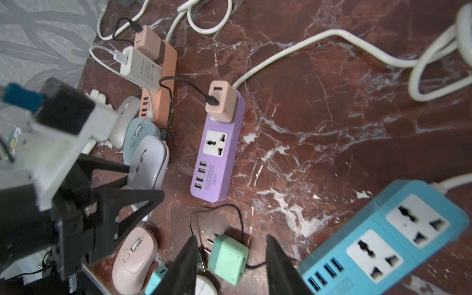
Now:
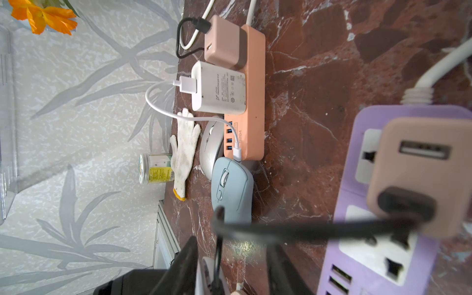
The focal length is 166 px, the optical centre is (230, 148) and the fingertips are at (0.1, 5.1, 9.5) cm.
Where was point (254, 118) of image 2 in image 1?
[165, 97]
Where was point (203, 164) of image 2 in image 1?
[112, 138]
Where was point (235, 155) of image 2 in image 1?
[149, 116]
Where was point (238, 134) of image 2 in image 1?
[153, 103]
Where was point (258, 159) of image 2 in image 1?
[164, 125]
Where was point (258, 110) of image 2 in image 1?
[168, 92]
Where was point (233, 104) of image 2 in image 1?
[151, 82]
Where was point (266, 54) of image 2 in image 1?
[176, 62]
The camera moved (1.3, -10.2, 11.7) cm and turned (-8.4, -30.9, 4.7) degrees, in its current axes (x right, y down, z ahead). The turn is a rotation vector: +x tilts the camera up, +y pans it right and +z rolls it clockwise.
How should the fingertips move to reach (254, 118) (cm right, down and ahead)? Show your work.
Same point in image 1: (165, 97)
Lens distortion: small, but non-square pixels can throw off triangulation
Estimated depth ~ 20.8 cm
Right of the camera ~ 3.0 cm
Down from the camera ~ -3.5 cm
From the fingertips = (right, down, depth) - fingertips = (3.0, -3.5, 20.8) - (0.1, 5.1, 9.5) = (2.9, -8.6, 11.3) cm
If I closed now, would that point be between the fingertips? no
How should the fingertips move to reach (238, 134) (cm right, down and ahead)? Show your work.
Same point in image 1: (153, 103)
Lens distortion: small, but non-square pixels can throw off triangulation
Estimated depth ~ 21.4 cm
Right of the camera = (x - centre x) * depth / focal length = (238 - 230) * 21.4 / 166 = 1.0 cm
Down from the camera = (y - centre y) * depth / focal length = (134 - 148) * 21.4 / 166 = -1.8 cm
From the fingertips = (right, down, depth) - fingertips = (1.0, -1.8, 21.4) - (0.1, 5.1, 9.5) = (0.9, -6.9, 11.9) cm
If I closed now, would that point be between the fingertips? no
